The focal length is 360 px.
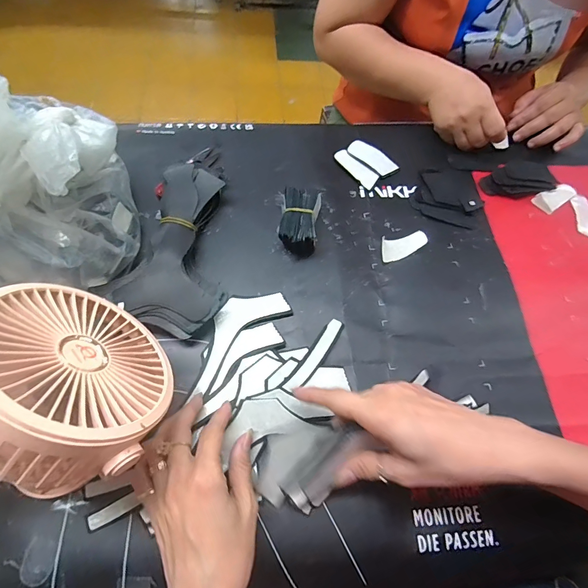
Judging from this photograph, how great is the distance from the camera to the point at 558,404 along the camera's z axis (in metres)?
0.363

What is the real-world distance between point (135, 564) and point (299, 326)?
0.239 meters

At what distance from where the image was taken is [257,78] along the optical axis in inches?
62.08

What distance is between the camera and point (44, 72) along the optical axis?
5.050 ft

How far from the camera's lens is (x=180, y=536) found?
0.247 meters

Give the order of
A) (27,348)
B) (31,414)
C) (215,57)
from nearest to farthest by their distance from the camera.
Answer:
(31,414), (27,348), (215,57)

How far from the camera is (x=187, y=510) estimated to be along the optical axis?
247 millimetres

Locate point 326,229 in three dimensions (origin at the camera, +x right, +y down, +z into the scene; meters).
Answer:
(0.039, -0.077, 0.431)

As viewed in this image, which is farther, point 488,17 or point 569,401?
point 488,17

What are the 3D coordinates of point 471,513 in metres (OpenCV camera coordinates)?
(0.153, 0.190, 0.314)

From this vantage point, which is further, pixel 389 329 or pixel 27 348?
pixel 389 329

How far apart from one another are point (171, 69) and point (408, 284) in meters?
1.679

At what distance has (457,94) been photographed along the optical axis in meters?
0.457

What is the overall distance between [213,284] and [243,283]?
3.3 cm

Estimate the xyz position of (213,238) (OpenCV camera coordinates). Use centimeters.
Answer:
(-9.3, -6.4, 42.0)

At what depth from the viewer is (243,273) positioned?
15.87 inches

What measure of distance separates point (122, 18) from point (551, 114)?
81.12 inches

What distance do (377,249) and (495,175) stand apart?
0.209 m

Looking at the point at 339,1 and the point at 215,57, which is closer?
the point at 339,1

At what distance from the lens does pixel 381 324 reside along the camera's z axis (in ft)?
1.260

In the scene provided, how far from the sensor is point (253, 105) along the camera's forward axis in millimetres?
1538

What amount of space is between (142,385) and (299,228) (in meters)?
0.221

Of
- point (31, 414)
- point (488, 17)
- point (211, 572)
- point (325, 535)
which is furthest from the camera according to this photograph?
point (488, 17)
